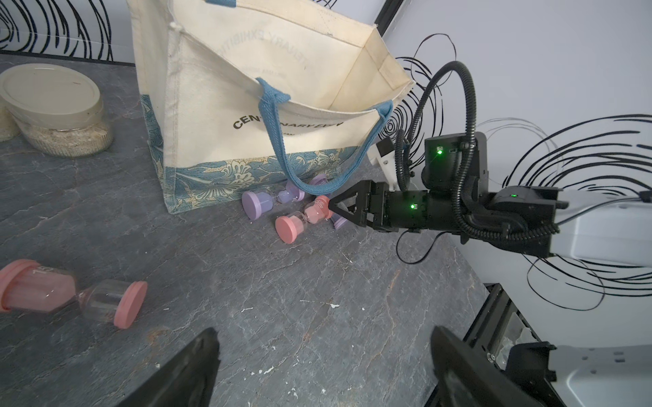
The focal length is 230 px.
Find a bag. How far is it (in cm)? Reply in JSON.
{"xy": [243, 106], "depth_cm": 25.0}
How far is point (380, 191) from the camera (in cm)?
33.8
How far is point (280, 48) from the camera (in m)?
0.351
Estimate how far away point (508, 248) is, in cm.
26.0
